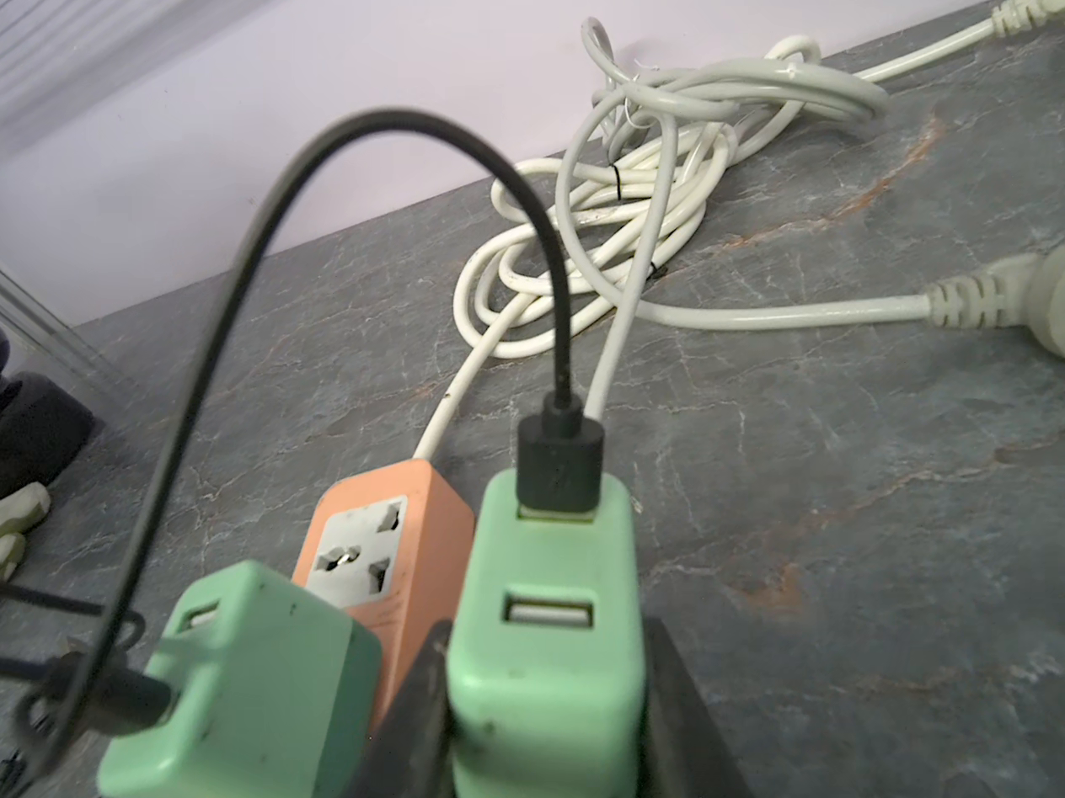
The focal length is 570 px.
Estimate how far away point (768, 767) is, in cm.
12.8
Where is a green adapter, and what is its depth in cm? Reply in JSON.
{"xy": [546, 646], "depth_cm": 7.1}
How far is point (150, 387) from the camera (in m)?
0.439
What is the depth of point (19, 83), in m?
0.512
